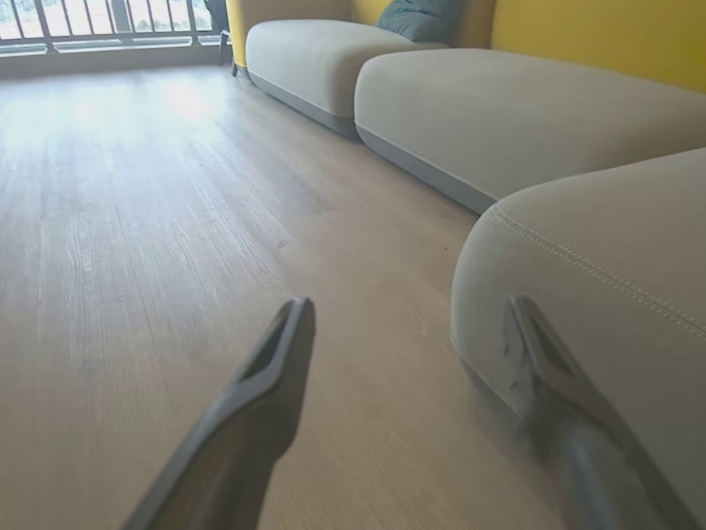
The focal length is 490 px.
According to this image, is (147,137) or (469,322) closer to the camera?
(469,322)

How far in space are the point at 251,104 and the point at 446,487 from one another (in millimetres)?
2074

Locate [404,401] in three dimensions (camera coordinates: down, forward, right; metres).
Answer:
(0.213, 0.762, 0.081)

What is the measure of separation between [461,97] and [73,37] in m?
2.818

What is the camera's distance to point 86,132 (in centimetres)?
200.8

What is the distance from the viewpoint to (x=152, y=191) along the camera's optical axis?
4.863 feet

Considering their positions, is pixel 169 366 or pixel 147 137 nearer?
pixel 169 366

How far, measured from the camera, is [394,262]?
1125 mm

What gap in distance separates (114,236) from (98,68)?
7.538ft

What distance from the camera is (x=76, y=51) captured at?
300.4 centimetres

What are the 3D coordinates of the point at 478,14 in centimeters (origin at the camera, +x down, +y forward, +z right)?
(-93.9, 175.4, 46.4)

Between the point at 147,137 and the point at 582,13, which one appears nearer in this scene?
the point at 582,13

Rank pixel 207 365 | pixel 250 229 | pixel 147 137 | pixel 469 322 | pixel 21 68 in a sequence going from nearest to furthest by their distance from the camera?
pixel 469 322, pixel 207 365, pixel 250 229, pixel 147 137, pixel 21 68

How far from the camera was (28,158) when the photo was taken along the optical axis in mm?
1749

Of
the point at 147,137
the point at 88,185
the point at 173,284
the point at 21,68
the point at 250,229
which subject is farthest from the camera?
the point at 21,68

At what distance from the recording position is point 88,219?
1342mm

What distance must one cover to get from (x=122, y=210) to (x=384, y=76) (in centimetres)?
83.6

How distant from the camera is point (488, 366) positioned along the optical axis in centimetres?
63.0

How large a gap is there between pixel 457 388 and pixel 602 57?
3.711 feet

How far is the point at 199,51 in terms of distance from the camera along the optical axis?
10.525ft

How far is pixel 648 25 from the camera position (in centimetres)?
118.5

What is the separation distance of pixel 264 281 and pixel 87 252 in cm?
44.1

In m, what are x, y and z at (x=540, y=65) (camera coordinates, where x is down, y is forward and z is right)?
(-0.556, 1.284, 0.515)
